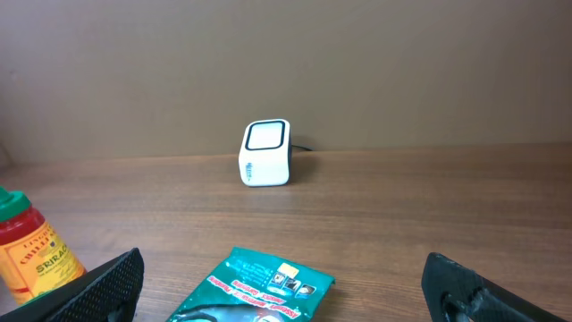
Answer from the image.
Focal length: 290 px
Viewed through the wrist-mounted camera, the green pouch is displaced vertically from the gripper's boresight by 173mm down.
The bottle is positioned to the gripper's left.
The green pouch is at a depth of 296mm.
The TCP must translate sideways to align with the green pouch, by 25mm left.
